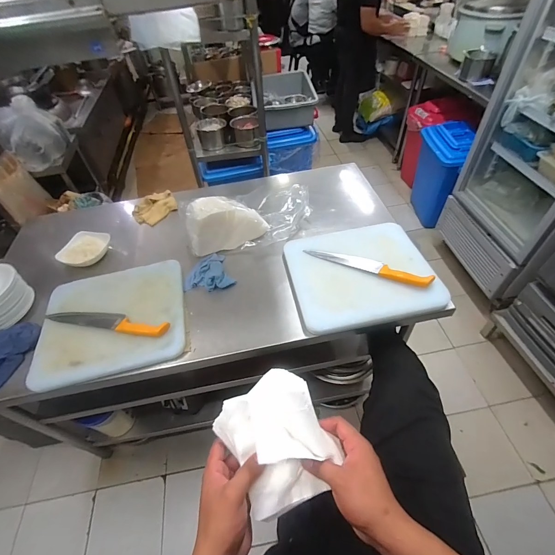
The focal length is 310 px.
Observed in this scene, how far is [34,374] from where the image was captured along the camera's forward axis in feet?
2.505

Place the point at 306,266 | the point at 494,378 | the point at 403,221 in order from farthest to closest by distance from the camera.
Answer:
1. the point at 403,221
2. the point at 494,378
3. the point at 306,266

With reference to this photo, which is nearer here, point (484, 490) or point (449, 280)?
point (484, 490)

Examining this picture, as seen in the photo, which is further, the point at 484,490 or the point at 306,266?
the point at 484,490

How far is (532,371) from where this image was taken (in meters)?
1.467

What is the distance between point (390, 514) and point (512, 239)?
5.001ft

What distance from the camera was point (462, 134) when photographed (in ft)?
6.034

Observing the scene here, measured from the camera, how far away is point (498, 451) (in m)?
1.343

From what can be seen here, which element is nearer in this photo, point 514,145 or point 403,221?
point 514,145

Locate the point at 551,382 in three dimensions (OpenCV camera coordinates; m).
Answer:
(1.172, 0.451, 1.339)

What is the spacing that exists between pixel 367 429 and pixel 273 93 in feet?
8.080

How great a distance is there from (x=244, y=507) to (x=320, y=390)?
1.025 metres

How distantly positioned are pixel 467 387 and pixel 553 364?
35.4cm

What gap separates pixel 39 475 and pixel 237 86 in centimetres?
249.8

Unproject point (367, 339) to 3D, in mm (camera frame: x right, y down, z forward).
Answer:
(320, 221, 1111)

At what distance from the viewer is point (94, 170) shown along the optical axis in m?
2.262

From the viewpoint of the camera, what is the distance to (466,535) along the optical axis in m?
0.483

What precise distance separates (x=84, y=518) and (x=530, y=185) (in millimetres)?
2476

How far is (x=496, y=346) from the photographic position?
1633 mm

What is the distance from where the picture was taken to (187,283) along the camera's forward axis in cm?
94.5

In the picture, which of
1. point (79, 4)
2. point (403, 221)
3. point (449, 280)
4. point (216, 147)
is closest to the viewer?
point (79, 4)

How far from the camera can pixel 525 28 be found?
1221 mm

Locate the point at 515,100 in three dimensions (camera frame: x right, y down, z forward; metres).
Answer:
(1.044, -0.777, 1.358)
